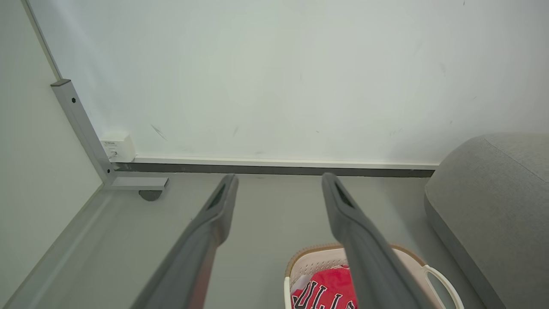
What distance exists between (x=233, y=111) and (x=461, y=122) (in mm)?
801

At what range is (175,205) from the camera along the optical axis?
684 mm

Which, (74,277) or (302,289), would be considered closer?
(302,289)

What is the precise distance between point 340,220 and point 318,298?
388 mm

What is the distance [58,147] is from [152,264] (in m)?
0.360

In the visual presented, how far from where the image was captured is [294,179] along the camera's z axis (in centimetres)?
82.1

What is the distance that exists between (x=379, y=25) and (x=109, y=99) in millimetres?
820

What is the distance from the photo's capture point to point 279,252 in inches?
22.70

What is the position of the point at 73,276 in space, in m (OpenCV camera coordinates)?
(-0.500, 0.280, 0.487)

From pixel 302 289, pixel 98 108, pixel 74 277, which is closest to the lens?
pixel 302 289

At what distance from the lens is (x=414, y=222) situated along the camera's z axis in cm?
68.2

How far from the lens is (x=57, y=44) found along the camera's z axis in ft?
1.759

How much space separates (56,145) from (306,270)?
0.640 m

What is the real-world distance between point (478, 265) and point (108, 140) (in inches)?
42.67

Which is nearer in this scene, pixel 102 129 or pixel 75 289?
pixel 75 289

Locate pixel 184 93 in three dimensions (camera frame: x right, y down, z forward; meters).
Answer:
(-0.279, -0.216, 0.638)

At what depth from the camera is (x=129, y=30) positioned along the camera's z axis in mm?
531

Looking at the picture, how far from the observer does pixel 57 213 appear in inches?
18.52

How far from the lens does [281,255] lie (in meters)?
0.571

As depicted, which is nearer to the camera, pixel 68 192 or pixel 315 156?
pixel 68 192

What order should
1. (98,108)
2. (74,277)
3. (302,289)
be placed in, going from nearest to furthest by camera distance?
(302,289), (74,277), (98,108)

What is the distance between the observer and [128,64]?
22.86 inches

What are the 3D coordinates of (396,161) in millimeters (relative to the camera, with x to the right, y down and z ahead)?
(481, -9, 825)
